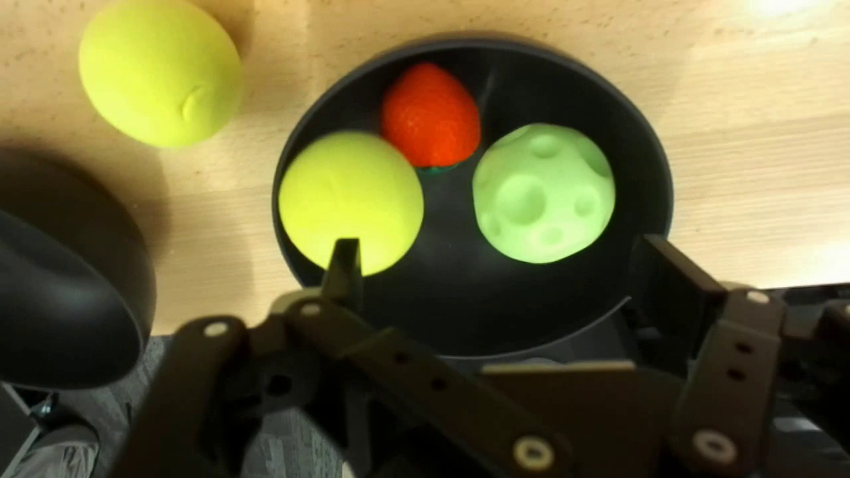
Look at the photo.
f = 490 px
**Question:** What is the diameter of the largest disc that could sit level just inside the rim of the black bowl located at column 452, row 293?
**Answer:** 6.4 in.

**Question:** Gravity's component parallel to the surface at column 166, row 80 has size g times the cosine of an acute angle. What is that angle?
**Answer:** 59 deg.

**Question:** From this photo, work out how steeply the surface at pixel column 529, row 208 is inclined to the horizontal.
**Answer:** 33 deg.

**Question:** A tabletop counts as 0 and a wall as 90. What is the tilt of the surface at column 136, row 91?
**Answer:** 12 deg.

